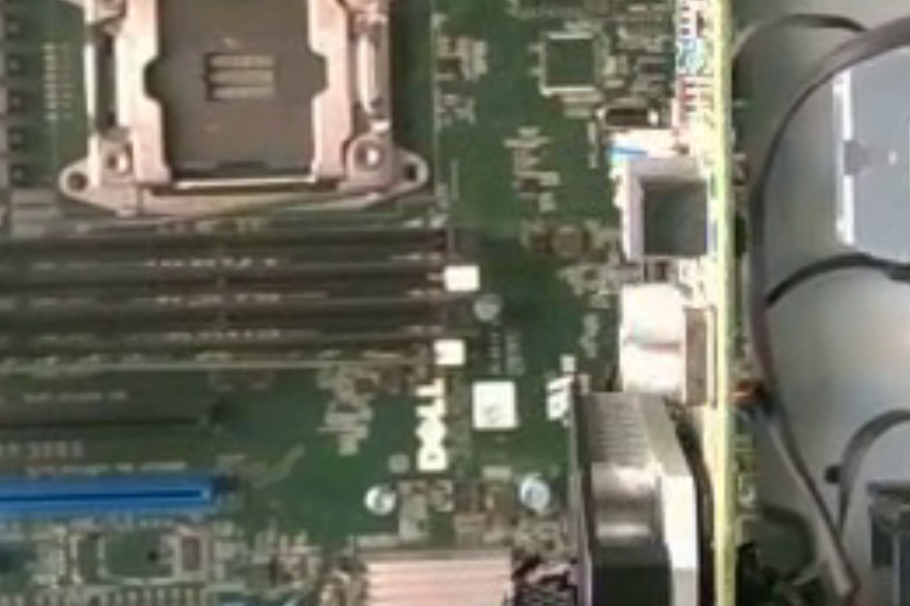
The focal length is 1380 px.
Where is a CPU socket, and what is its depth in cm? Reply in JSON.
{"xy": [236, 54], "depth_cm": 38.5}
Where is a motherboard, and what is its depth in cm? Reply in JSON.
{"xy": [183, 141], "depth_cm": 38.5}
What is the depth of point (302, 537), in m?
0.39
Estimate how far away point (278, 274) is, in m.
0.39
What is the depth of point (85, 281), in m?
0.39
